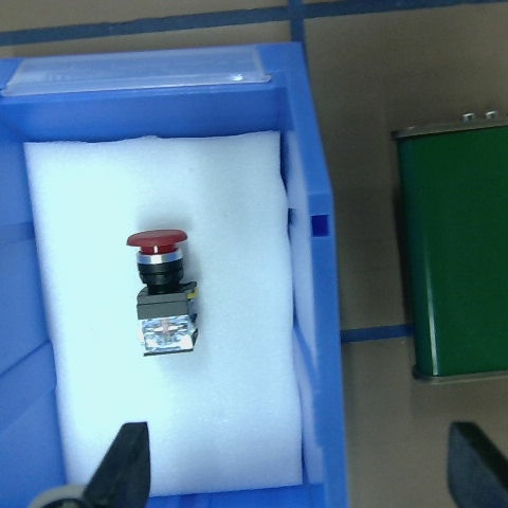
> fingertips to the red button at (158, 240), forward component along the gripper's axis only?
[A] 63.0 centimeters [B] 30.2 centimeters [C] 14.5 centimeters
C
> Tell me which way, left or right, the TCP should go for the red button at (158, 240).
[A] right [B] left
B
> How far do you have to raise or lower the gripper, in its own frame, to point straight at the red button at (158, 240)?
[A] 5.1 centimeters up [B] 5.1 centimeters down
A
